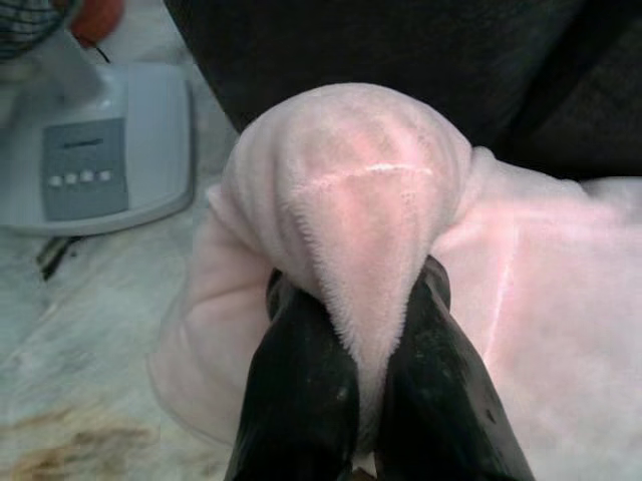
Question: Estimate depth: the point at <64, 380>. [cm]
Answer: 42.7 centimeters.

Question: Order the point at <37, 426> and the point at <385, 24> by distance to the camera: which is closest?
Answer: The point at <385, 24>.

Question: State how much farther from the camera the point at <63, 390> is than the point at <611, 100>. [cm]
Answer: 23.2 centimeters.

